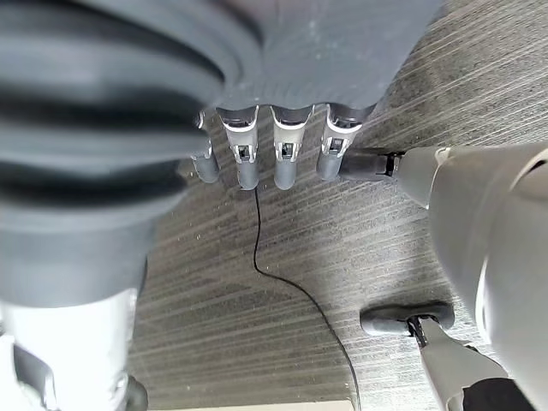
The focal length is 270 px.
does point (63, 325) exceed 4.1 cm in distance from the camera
yes
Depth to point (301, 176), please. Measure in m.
0.609
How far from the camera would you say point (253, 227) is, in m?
0.675
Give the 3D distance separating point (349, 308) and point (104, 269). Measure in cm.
66.9
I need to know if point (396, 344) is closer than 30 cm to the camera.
no
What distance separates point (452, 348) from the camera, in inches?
16.0
